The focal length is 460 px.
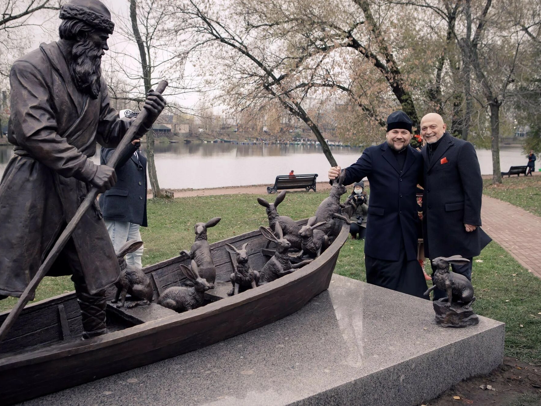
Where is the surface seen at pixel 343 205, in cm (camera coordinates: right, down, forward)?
(79, 2, 498)

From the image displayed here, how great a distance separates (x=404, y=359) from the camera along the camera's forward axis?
304 cm

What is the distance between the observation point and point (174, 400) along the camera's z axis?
2580mm

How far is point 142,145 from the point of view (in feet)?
76.8

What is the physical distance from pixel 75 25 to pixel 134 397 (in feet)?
6.77

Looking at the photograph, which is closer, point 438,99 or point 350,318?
point 350,318

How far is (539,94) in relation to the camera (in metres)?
22.8

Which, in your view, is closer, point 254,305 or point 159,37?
point 254,305

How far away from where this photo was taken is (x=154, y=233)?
9.77 meters

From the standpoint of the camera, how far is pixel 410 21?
55.1 ft

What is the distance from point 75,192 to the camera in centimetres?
265

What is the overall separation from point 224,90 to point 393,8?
272 inches

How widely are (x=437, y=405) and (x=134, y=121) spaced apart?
277 centimetres

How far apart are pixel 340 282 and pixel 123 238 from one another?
2.36 meters

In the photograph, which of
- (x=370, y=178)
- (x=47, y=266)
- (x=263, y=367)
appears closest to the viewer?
(x=47, y=266)

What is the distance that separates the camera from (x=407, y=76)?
53.0 ft

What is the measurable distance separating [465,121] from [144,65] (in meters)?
13.0

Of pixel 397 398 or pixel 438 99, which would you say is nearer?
pixel 397 398

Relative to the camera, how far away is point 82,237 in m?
2.64

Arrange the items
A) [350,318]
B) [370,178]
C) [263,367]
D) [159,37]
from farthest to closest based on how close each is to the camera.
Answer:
[159,37] → [370,178] → [350,318] → [263,367]

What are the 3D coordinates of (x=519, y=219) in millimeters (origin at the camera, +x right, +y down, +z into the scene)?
(6136, 412, 11285)

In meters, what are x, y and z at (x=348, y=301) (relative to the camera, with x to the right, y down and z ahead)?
(0.70, 0.89, 4.17)

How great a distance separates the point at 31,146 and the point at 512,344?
420 cm
